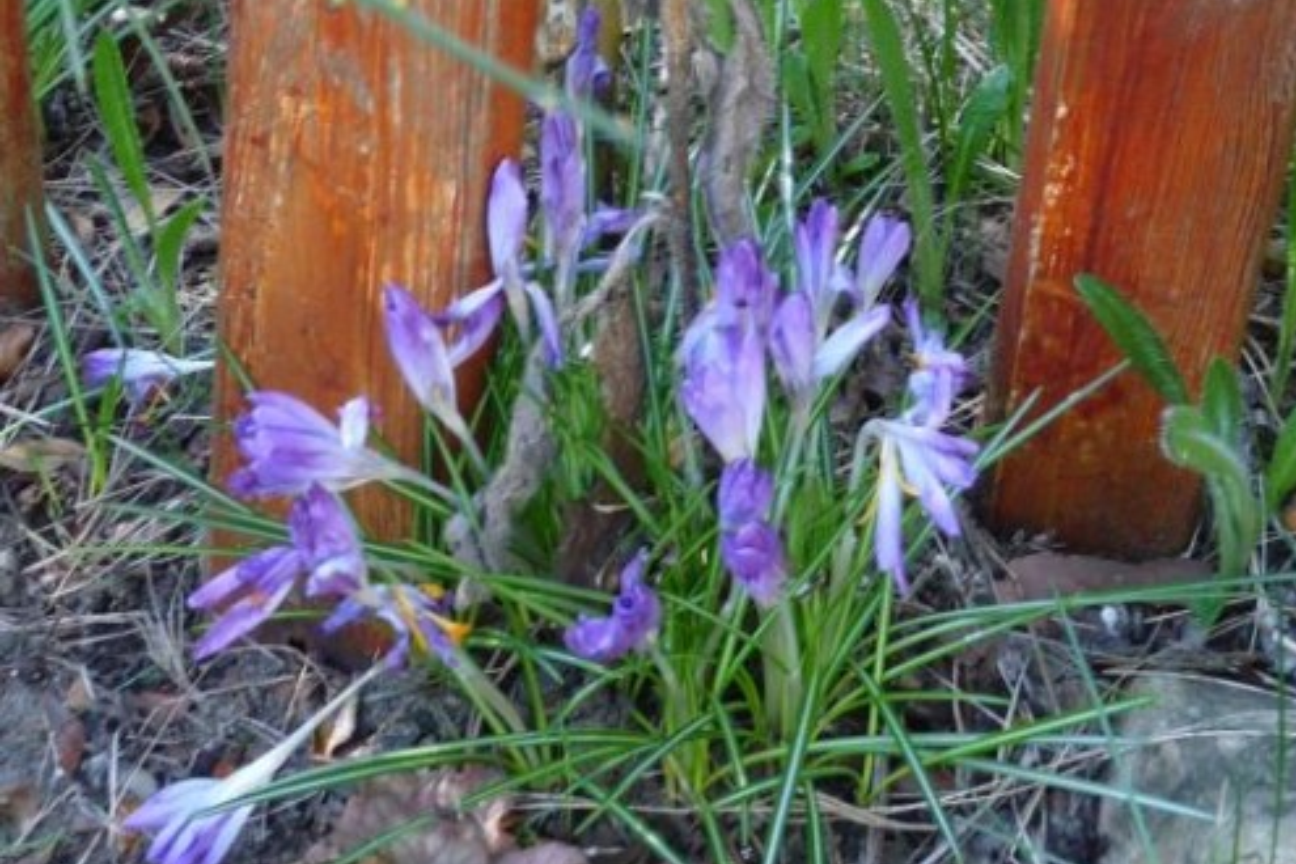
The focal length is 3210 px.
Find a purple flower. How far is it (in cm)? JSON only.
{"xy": [922, 459], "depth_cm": 72.6}
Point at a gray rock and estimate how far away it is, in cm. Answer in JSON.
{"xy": [1252, 857], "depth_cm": 76.2}
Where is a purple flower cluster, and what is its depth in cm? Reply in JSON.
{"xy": [349, 464], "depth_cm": 74.0}
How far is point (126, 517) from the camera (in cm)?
86.7
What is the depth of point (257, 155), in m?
0.79
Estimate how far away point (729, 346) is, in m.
0.73
